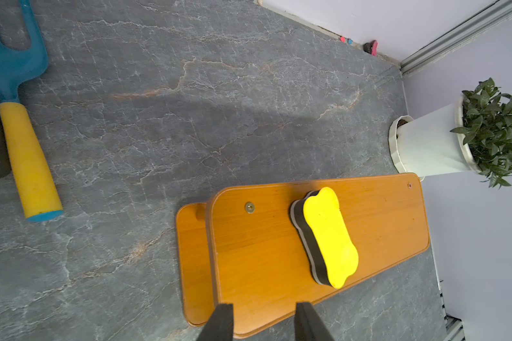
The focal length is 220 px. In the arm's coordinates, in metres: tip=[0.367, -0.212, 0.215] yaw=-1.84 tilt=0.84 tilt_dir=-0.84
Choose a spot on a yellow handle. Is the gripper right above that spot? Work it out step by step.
Yellow handle: at (29, 161)
Going straight down, the gripper lands at: (217, 291)
Gap right in the image ≈ -0.133 m
Gap up in the image ≈ 0.094 m
Image right, in the arm's axes = (cos(yaw), sin(yaw)) = (cos(-1.84), sin(-1.84)) = (-0.266, -0.964)
Image up, in the arm's axes = (-sin(yaw), cos(yaw)) = (0.964, -0.266)
Move = gap right × image right + gap up × image up = -0.133 × (-0.266, -0.964) + 0.094 × (0.964, -0.266) = (0.126, 0.103) m
New position = tip + move = (0.367, -0.212) + (0.126, 0.103) = (0.493, -0.109) m
Length of the move = √(0.126² + 0.103²) = 0.163 m
Lined up (within 0.02 m)? 0.163 ≥ 0.02, so no
